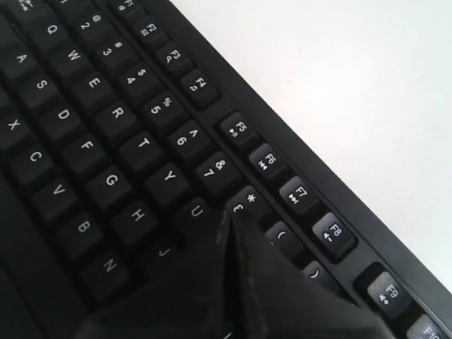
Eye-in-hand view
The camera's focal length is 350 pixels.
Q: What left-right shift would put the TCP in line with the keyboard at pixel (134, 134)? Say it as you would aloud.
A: four centimetres left
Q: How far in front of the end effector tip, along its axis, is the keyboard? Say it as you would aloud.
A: four centimetres
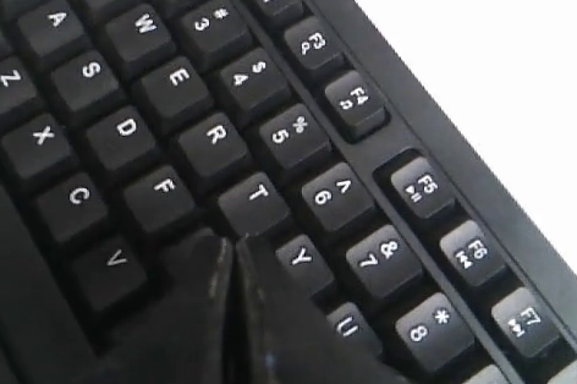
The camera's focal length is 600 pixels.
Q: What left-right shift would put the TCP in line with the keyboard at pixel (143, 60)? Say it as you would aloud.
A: two centimetres left
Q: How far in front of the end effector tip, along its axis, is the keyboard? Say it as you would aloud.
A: six centimetres
